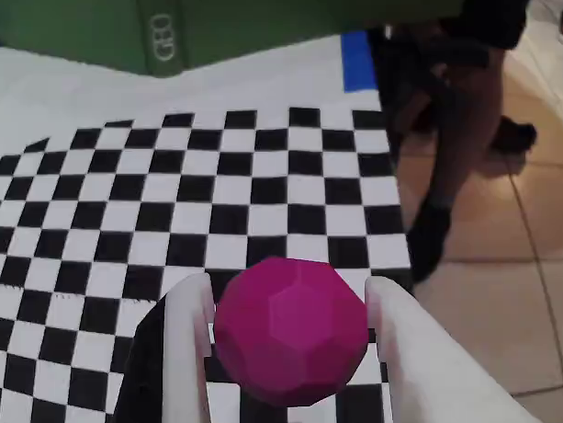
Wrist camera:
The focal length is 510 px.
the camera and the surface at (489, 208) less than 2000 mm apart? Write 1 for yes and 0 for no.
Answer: 1
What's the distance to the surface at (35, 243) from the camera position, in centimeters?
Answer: ~24.8 cm
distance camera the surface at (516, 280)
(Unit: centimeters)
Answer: ~113.3 cm
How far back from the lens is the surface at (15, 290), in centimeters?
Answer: ~22.8 cm
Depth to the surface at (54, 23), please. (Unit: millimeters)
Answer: ~335 mm
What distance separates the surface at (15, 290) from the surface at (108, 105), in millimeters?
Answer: ~150 mm
